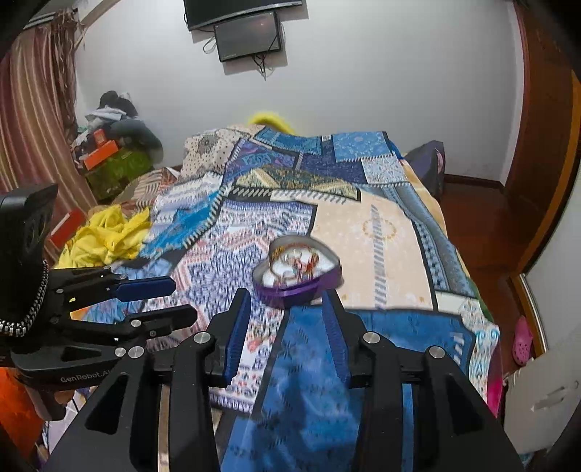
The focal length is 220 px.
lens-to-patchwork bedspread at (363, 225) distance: 33.1 centimeters
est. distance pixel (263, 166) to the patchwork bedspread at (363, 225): 25.2 centimeters
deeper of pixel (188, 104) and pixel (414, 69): pixel (188, 104)
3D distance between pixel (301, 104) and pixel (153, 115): 115.8 centimeters
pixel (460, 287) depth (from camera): 22.0 centimeters
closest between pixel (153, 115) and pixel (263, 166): pixel (263, 166)
